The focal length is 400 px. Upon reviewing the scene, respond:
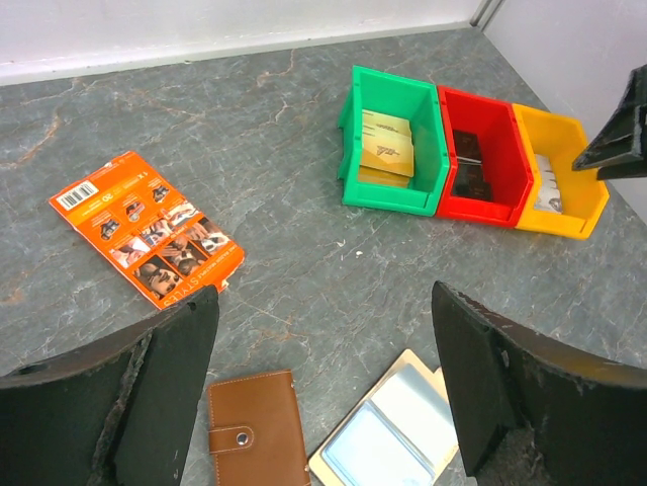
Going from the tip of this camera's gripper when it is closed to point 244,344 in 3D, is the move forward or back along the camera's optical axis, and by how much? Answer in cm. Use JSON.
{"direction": "forward", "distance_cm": 24.9}

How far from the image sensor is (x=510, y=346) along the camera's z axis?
0.087m

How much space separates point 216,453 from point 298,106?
44.1cm

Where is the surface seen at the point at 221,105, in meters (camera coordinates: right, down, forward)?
(-0.144, -0.185, 0.529)

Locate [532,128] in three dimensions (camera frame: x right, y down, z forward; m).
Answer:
(0.305, -0.174, 0.591)

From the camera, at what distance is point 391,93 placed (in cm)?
54.2

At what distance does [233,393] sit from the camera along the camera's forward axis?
0.361 metres

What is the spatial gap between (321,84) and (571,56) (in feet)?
1.527

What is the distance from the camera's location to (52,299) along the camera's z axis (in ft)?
1.219

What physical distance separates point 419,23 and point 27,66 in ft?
2.082

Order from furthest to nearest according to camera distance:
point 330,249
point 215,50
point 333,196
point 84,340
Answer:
point 215,50
point 333,196
point 330,249
point 84,340

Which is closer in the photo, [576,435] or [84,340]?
[576,435]

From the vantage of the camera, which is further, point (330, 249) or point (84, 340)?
point (330, 249)

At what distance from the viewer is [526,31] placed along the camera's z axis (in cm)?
75.5

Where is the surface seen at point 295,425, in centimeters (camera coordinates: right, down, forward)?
(-3.1, 16.8, 36.5)

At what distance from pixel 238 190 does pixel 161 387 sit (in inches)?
15.65

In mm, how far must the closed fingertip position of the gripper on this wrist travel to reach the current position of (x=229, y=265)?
279

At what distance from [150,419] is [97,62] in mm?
562

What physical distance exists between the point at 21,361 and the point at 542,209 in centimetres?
64.4

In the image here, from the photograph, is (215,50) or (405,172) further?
(215,50)

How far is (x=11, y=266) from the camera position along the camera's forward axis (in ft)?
1.230

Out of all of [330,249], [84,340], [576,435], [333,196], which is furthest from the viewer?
[333,196]

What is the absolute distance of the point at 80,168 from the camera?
438 mm

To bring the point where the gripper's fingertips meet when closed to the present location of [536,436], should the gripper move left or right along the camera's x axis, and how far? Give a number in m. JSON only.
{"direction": "right", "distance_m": 0.042}

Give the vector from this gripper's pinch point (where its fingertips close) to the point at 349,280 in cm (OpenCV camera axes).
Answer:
(2.5, 2.3, 31.2)

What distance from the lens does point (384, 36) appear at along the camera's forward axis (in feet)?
2.280

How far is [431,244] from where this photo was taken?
0.515 meters
